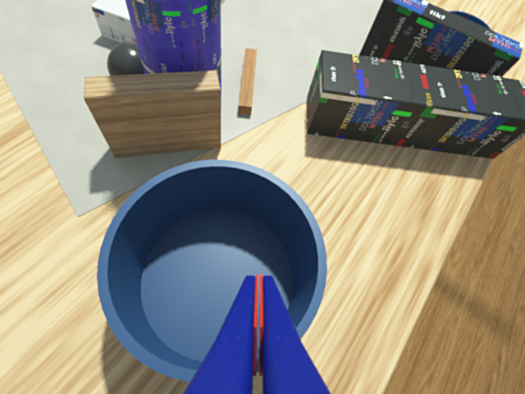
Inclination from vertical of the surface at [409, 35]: 0°
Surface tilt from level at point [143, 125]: 90°
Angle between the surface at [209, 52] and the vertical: 0°
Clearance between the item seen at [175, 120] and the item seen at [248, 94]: 2.7 centimeters
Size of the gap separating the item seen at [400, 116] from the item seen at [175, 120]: 7.8 centimeters
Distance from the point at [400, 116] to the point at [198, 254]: 19.1 centimeters
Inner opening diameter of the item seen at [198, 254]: 10.6 centimeters
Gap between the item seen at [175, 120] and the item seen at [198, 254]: 5.0 centimeters
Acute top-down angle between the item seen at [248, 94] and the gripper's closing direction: 88°
